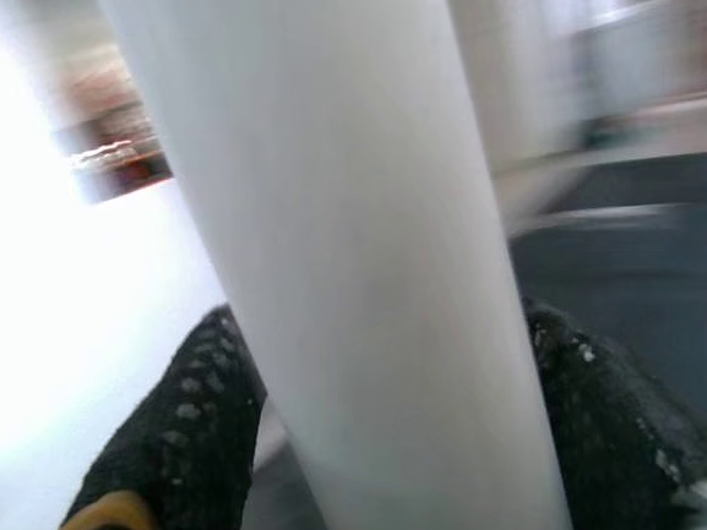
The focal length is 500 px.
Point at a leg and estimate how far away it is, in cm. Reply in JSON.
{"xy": [353, 277], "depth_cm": 5.6}
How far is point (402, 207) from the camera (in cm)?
5.6
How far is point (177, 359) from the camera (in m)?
0.07
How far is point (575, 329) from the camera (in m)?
0.07
